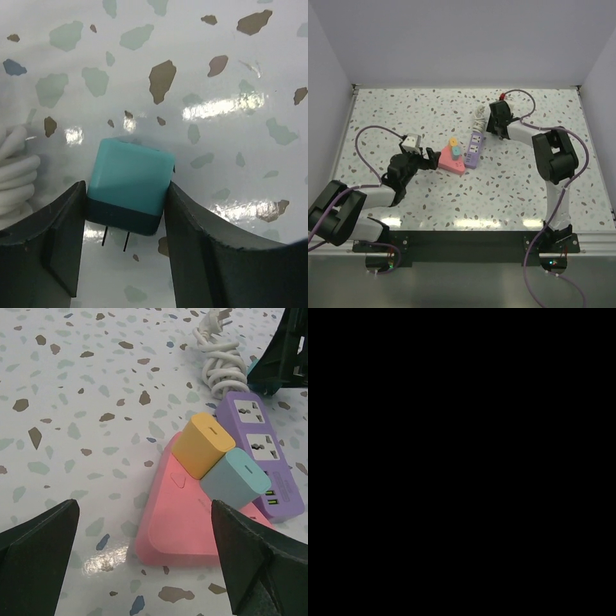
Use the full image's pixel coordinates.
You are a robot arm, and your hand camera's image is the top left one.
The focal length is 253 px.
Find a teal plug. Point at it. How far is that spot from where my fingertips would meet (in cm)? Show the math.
Where the fingertips would meet: pixel (125, 188), depth: about 14.9 cm
Teal plug: pixel (128, 185), depth: about 12.7 cm
Ahead = object depth - fingertip depth = 12.7 - 14.9 = -2.2 cm
Right of the fingertips: about 0.2 cm
Down from the fingertips: about -0.4 cm
Distance = sqrt(ahead^2 + right^2 + down^2) = sqrt((-2.2)^2 + 0.2^2 + (-0.4)^2) = 2.2 cm
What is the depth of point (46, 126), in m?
0.158
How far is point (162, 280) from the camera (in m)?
0.160
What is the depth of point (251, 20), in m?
0.138
